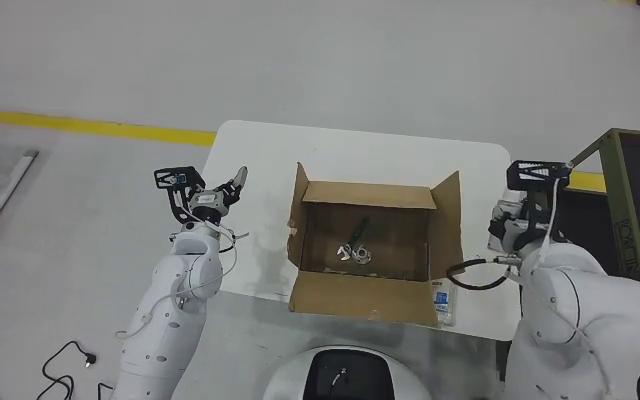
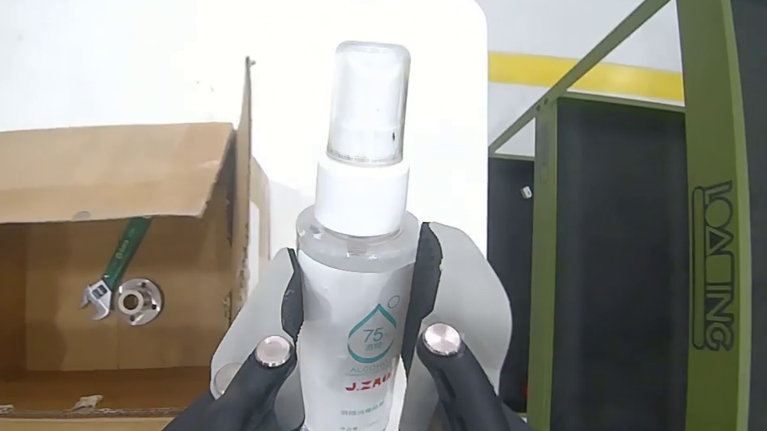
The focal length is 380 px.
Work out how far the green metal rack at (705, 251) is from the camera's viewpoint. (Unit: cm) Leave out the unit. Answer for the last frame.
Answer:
34.5
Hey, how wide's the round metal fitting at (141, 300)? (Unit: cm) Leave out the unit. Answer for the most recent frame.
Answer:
5.9
